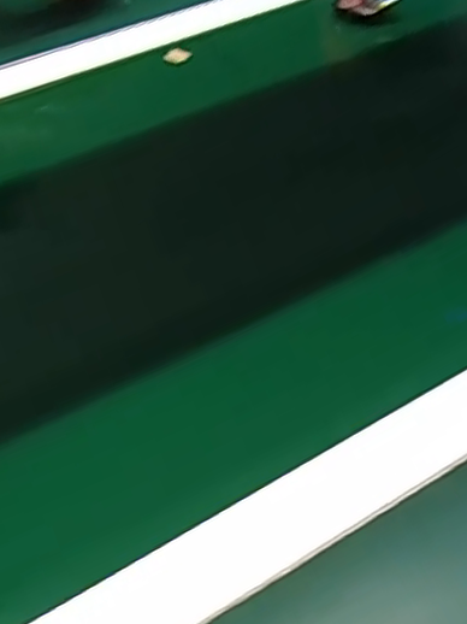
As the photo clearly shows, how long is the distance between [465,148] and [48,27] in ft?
3.623

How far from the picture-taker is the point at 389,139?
1.200 m

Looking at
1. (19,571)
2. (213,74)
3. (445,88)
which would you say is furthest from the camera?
(445,88)

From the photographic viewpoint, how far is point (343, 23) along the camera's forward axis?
2.291 ft

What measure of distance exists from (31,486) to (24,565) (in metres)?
0.086

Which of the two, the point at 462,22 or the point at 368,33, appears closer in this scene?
the point at 368,33

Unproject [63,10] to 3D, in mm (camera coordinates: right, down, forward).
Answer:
(-174, -307, 751)

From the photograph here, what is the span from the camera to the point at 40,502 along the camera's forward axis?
0.878 metres

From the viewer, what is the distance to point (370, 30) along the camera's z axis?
694 millimetres

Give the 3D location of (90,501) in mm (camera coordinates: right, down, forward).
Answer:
(-166, 220, 896)

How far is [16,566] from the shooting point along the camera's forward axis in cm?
86.4

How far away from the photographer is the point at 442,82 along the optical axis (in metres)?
1.556

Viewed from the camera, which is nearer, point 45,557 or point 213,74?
point 213,74

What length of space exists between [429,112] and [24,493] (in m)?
1.166

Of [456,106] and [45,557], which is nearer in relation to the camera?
[45,557]

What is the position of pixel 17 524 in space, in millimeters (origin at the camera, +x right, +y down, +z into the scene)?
(-244, 239, 867)

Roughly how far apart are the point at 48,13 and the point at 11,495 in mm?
528

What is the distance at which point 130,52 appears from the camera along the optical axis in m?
0.644

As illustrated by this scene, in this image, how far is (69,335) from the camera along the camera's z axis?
86.1 cm

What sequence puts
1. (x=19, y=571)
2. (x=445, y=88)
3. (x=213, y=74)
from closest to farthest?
(x=213, y=74), (x=19, y=571), (x=445, y=88)

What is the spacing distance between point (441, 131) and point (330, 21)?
1.004 metres

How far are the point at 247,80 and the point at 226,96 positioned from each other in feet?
0.078

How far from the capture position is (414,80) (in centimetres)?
155.8
